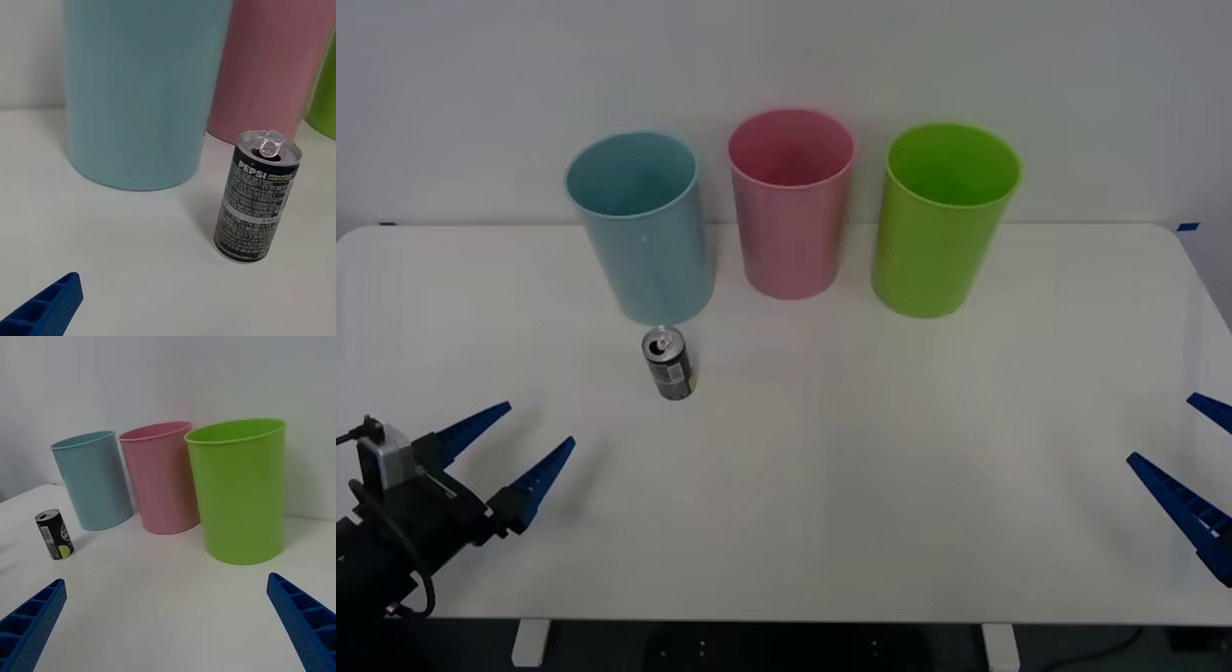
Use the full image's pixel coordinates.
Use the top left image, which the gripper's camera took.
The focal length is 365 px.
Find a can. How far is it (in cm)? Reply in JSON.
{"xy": [257, 196], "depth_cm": 28.0}
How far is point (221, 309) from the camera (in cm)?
27.0
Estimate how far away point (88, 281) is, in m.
0.272
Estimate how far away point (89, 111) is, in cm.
33.5
